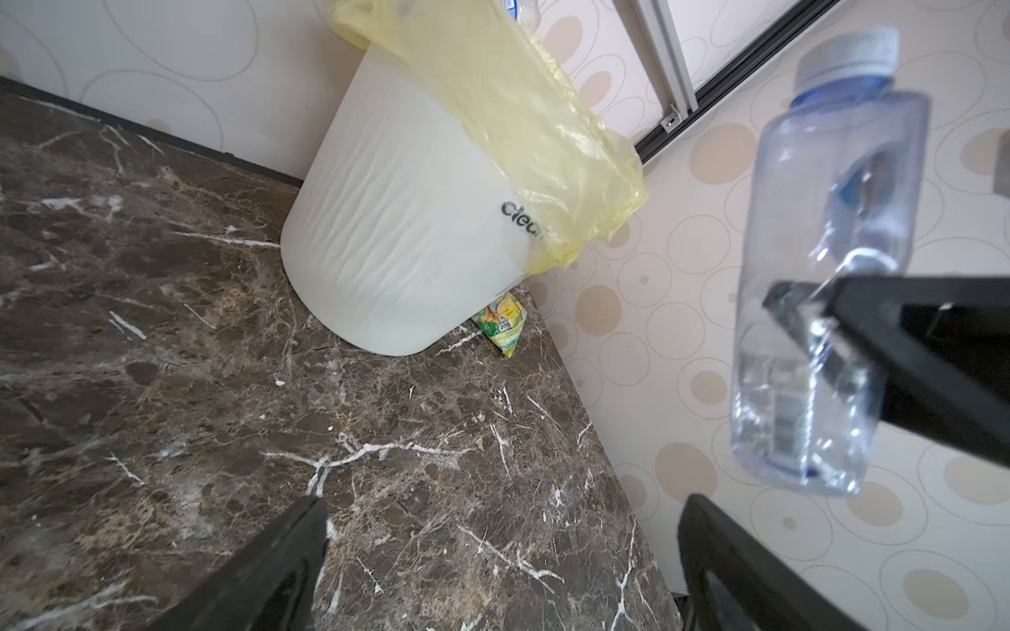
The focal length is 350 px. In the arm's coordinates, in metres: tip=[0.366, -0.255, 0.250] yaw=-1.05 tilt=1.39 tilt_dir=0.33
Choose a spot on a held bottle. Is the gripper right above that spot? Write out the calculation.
Held bottle: at (830, 262)
Spot straight below the gripper: below the image
Error right in the image ~ 0.088 m
Error up in the image ~ 0.088 m
Image right, in the arm's axes = (cos(yaw), sin(yaw)) = (cos(-1.05), sin(-1.05)) = (0.498, -0.867)
Image up, in the arm's axes = (-sin(yaw), cos(yaw)) = (0.867, 0.498)
Move = error right * image right + error up * image up = 0.088 * (0.498, -0.867) + 0.088 * (0.867, 0.498) = (0.120, -0.032) m
New position = tip + move = (0.366, -0.255) + (0.120, -0.032) = (0.486, -0.287) m
Length of the move = sqrt(0.120**2 + (-0.032)**2) = 0.124 m
Lined up (within 0.02 m)? 0.124 >= 0.02, so no
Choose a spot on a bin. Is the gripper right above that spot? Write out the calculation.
Bin: at (393, 229)
Spot straight below the gripper: below the image
Error right in the image ~ -0.030 m
Error up in the image ~ 0.219 m
Image right, in the arm's axes = (cos(yaw), sin(yaw)) = (cos(-1.05), sin(-1.05)) = (0.498, -0.867)
Image up, in the arm's axes = (-sin(yaw), cos(yaw)) = (0.867, 0.498)
Move = error right * image right + error up * image up = -0.030 * (0.498, -0.867) + 0.219 * (0.867, 0.498) = (0.175, 0.135) m
New position = tip + move = (0.366, -0.255) + (0.175, 0.135) = (0.541, -0.120) m
Length of the move = sqrt(0.175**2 + 0.135**2) = 0.221 m
Lined up (within 0.02 m)? 0.221 >= 0.02, so no
